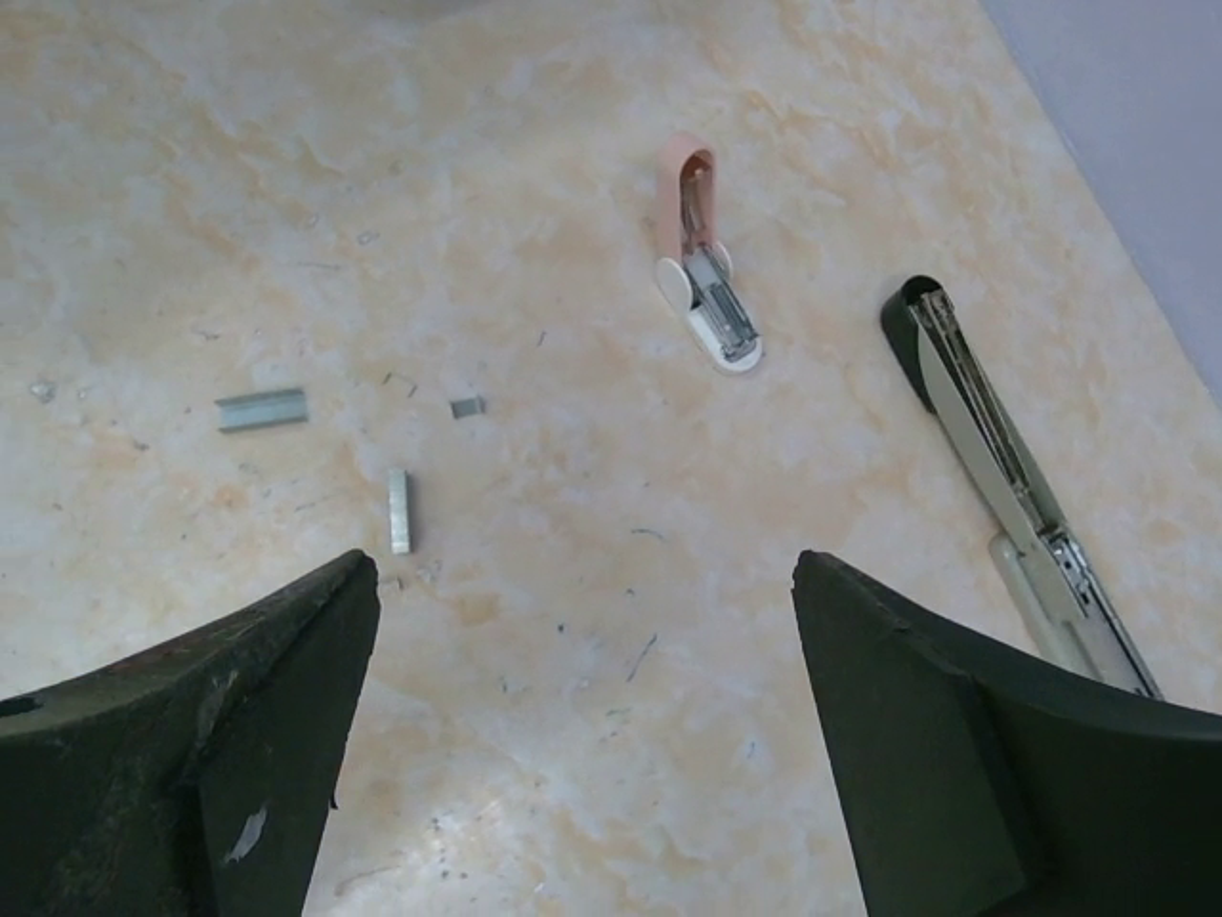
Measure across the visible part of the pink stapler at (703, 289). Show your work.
Physical span ≈ 10.7 cm
Endpoints: (666, 144), (724, 371)
Span in the image = √((724 − 666)² + (371 − 144)²) = 234 px
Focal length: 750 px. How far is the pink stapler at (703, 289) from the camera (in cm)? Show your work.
Depth = focal length × physical span ÷ span in the image = 750 × 10.7 ÷ 234 = 34.3 cm
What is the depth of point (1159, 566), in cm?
40.4
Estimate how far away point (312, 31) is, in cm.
35.1
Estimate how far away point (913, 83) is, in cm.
42.2
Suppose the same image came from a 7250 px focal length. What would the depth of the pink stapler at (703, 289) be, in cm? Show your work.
Depth = focal length × physical span ÷ span in the image = 7250 × 10.7 ÷ 234 = 331.5 cm
